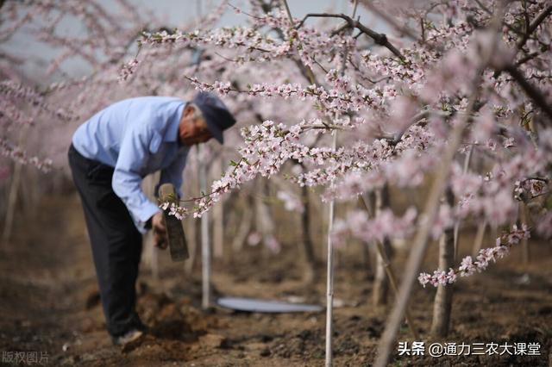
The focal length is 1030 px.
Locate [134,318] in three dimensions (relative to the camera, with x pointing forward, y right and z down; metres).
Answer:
(7.61, -1.04, 1.00)

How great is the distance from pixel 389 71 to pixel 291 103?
9.43 m

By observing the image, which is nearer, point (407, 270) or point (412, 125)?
point (407, 270)

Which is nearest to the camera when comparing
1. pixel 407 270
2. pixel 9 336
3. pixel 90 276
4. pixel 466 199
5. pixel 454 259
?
pixel 407 270

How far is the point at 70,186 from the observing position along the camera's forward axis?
6762 centimetres

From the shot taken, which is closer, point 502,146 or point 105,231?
point 502,146

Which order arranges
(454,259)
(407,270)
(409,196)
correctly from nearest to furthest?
(407,270)
(454,259)
(409,196)

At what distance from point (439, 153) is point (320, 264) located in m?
12.3

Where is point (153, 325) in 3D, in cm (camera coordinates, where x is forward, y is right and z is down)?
(822, -98, 113)

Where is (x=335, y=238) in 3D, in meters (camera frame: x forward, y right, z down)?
(3.82, 0.22, 0.20)

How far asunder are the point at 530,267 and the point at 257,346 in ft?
27.0

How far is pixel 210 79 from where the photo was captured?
11562 mm

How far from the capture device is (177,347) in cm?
722

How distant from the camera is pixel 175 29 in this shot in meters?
5.72

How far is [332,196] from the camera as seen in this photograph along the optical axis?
4816 mm

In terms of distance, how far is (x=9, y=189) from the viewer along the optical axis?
34.4 m

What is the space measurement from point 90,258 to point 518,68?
15.3 metres

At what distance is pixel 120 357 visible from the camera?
7.04 m

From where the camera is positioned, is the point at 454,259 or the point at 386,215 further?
the point at 454,259

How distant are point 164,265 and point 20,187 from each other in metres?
20.1

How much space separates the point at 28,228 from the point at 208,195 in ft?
84.5

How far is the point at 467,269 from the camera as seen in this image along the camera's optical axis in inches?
207

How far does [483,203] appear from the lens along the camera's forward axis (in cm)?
357
